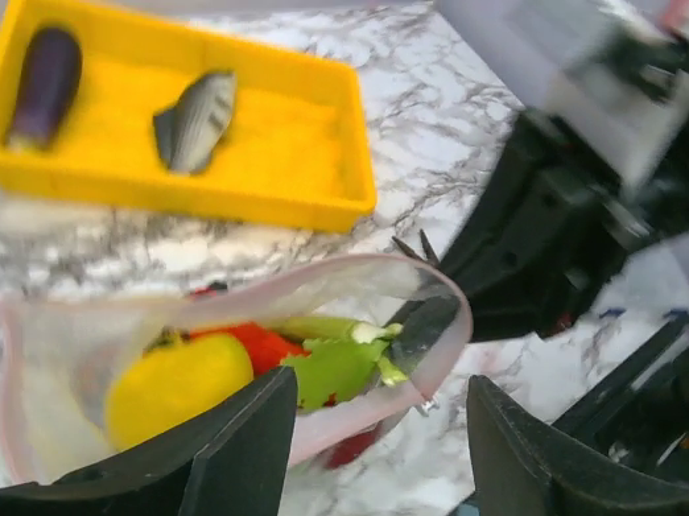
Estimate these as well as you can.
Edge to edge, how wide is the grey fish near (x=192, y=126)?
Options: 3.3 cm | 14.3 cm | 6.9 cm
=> 6.9 cm
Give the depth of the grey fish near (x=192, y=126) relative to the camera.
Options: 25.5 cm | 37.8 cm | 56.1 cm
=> 56.1 cm
